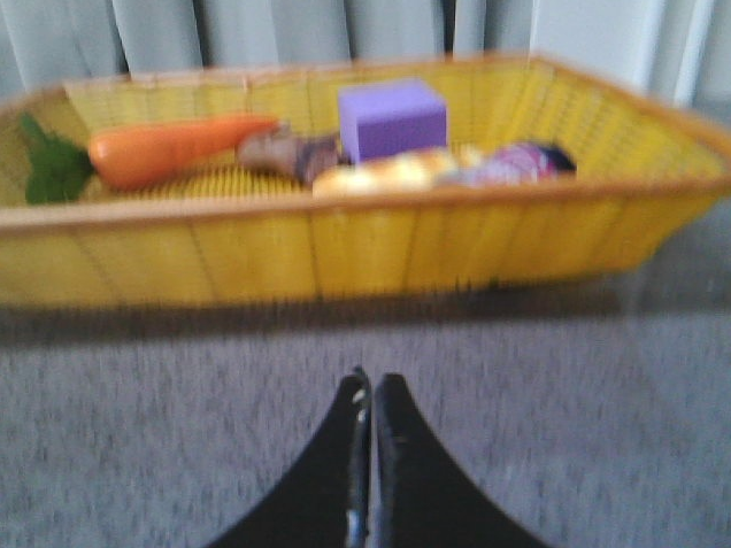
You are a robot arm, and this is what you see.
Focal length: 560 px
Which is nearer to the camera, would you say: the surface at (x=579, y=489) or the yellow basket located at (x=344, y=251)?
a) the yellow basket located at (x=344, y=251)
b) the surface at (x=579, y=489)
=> b
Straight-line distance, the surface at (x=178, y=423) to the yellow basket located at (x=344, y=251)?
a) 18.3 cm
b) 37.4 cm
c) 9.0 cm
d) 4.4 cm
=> c
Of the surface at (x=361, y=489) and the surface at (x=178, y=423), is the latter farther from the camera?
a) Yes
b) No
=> a
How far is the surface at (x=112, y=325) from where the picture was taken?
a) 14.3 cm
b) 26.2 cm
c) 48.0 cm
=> b
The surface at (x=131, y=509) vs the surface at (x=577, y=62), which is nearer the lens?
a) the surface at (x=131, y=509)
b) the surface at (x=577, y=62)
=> a
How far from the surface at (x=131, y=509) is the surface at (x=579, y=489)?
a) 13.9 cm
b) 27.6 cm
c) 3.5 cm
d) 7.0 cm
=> a
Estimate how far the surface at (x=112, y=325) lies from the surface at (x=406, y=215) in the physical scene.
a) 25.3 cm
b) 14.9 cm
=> b
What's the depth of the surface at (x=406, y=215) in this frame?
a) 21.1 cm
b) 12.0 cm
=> a
